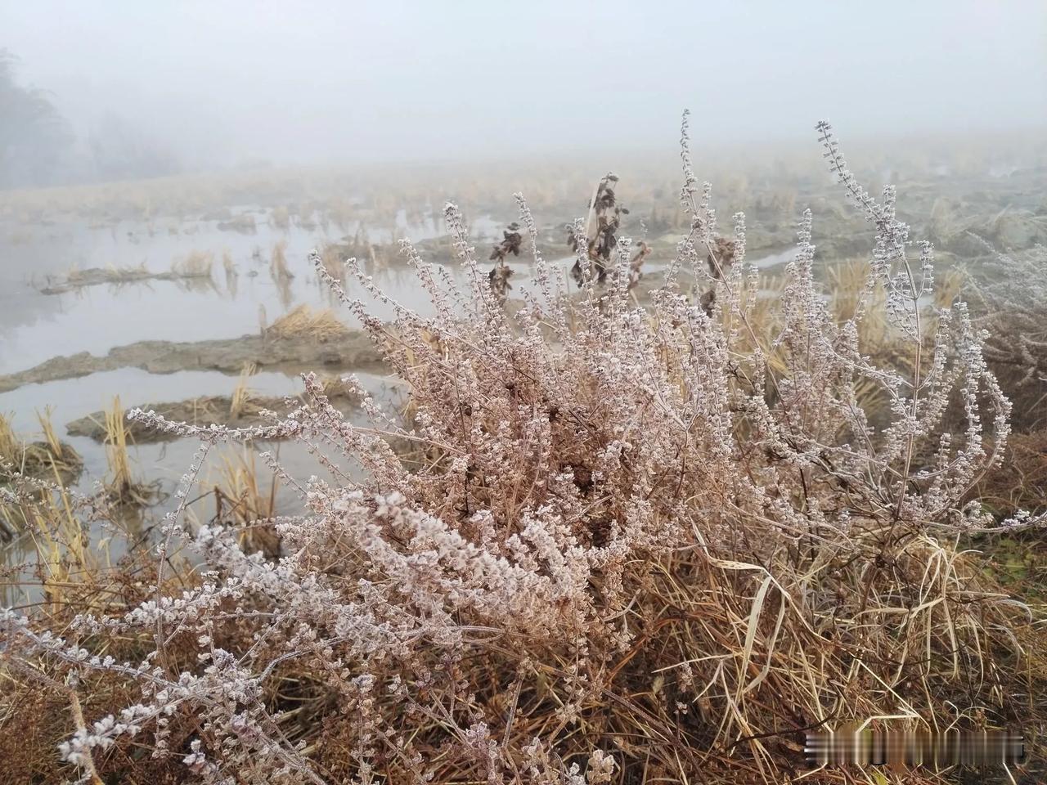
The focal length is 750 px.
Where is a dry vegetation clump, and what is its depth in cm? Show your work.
Position in the image: (246, 504)
Endpoints: (228, 453), (268, 558)
Span in the image = √((268 - 228)² + (558 - 453)²) = 112 px
Real span ≈ 32.0 cm
Distance from the camera = focal length · real span / span in the image = 750 · 32.0 / 112 = 214.3 cm
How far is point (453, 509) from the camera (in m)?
1.353
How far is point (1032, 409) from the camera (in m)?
2.135
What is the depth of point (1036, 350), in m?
2.191
